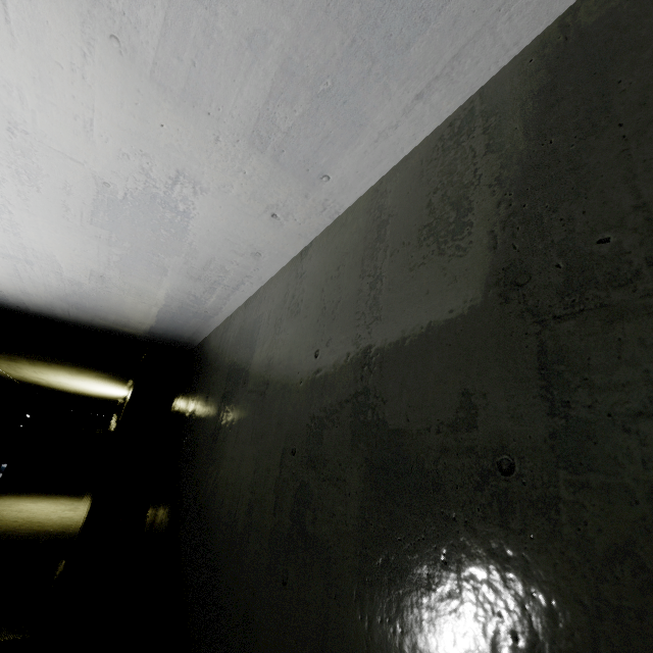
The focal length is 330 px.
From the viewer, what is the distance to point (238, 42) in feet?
4.19

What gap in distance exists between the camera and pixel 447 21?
3.76 feet

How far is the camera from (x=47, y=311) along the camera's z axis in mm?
4430

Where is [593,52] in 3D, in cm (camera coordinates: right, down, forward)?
(76, -78, 93)

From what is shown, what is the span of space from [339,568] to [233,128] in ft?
6.36

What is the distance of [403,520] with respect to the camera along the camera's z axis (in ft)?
3.13

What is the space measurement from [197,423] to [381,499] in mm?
2776

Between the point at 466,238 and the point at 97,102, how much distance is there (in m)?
1.83

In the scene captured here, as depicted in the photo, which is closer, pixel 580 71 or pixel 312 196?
pixel 580 71

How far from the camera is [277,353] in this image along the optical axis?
217 cm

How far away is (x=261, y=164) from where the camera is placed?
179 cm

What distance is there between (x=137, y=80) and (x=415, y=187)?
1333mm

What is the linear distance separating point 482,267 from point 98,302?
170 inches

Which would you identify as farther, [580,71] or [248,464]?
[248,464]

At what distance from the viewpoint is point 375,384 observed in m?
1.25

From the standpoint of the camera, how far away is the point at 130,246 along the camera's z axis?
8.87 ft

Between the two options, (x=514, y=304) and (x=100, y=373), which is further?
(x=100, y=373)

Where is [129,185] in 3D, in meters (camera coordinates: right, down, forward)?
(-1.25, -0.89, 2.06)

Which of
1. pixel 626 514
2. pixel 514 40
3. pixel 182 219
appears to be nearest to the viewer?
pixel 626 514

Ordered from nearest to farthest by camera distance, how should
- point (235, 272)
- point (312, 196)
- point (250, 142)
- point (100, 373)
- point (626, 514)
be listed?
1. point (626, 514)
2. point (250, 142)
3. point (312, 196)
4. point (235, 272)
5. point (100, 373)

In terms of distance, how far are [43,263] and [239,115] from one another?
2871 millimetres

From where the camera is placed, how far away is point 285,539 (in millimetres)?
1418

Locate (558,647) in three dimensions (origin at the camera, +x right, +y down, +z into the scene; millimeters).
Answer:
(425, 587, 597)
